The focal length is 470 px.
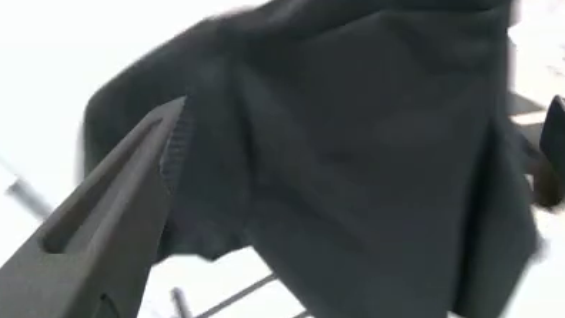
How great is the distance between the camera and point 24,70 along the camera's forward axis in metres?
1.036

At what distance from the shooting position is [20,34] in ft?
3.206

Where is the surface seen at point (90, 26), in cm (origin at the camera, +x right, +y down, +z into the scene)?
(-41.0, -28.6, 101.7)

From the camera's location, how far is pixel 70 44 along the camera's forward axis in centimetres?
103.3

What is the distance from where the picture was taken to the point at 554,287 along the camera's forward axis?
3.783ft

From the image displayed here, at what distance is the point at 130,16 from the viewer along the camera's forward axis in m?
1.034

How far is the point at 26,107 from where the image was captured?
1103 millimetres

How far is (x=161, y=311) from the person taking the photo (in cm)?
133.6

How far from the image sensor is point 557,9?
1608mm

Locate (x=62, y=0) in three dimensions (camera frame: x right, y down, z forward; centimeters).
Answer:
(-44.3, -32.1, 95.8)

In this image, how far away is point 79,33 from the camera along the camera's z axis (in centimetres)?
102.0

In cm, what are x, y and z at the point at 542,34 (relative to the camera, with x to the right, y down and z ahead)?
(103.8, -49.4, 172.4)
